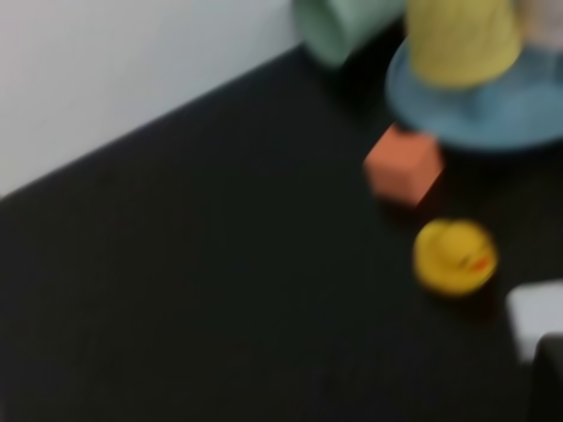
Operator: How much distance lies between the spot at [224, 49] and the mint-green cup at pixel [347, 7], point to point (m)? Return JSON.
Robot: {"result_m": 0.127}
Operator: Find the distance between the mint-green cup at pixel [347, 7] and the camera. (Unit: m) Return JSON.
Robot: {"result_m": 0.656}
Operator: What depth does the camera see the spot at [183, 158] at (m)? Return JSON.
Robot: {"result_m": 0.664}
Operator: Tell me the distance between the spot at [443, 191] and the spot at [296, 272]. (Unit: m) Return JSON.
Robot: {"result_m": 0.126}
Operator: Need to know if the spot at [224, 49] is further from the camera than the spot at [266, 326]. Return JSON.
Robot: {"result": true}
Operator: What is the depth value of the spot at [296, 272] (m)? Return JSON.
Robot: {"result_m": 0.532}
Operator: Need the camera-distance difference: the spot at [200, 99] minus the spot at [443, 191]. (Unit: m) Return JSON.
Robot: {"result_m": 0.179}
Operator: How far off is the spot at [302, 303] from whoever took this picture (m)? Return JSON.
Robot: {"result_m": 0.510}
